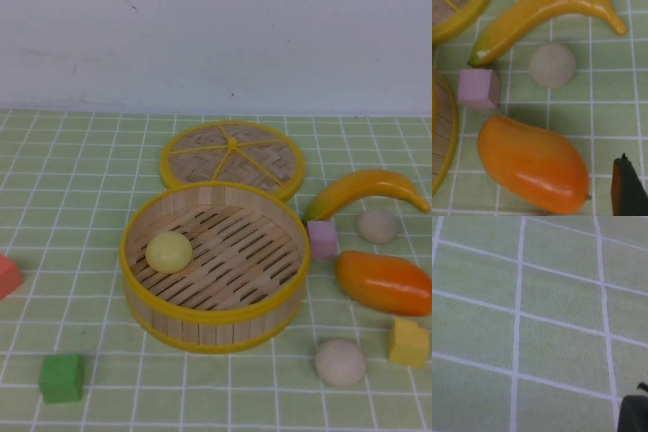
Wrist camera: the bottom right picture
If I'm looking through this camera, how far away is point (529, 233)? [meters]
around 0.339 meters
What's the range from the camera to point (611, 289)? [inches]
around 13.0 inches
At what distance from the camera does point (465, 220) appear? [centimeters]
around 32.7 centimeters
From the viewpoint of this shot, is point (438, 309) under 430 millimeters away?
yes
